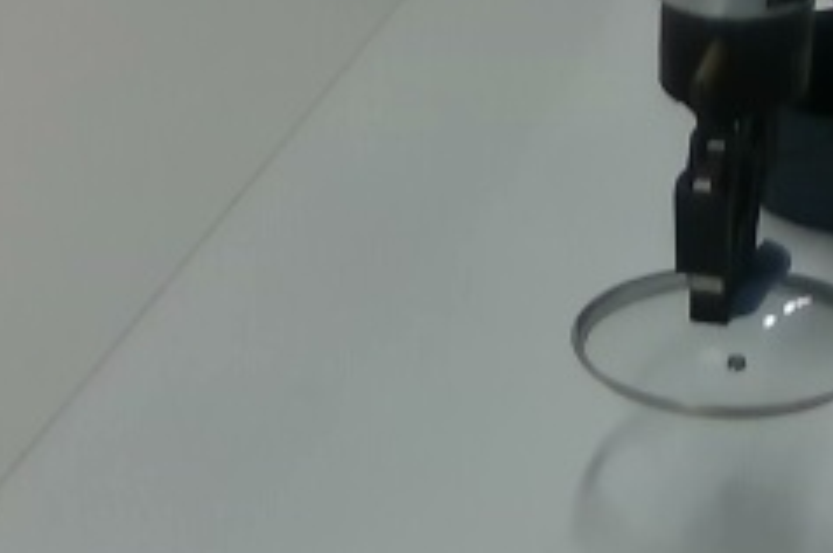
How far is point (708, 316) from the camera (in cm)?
111.3
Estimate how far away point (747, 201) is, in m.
1.077
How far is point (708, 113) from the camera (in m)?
1.046
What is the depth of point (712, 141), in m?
1.057
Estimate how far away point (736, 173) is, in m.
1.065
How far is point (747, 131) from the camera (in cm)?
106.7
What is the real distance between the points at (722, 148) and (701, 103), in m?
0.026
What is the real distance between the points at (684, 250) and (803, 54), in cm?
11.1
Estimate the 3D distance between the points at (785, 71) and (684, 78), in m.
0.049
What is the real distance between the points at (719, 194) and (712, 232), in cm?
2.5
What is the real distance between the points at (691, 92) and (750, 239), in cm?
13.5
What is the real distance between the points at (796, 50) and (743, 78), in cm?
2.9
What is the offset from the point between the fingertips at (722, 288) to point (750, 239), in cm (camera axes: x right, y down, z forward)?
1.7, -2.7, 0.9
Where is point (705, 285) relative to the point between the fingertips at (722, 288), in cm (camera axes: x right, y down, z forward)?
-1.7, 0.2, -4.5
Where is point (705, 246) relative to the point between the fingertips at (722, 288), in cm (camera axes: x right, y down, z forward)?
-1.9, -1.6, -6.3
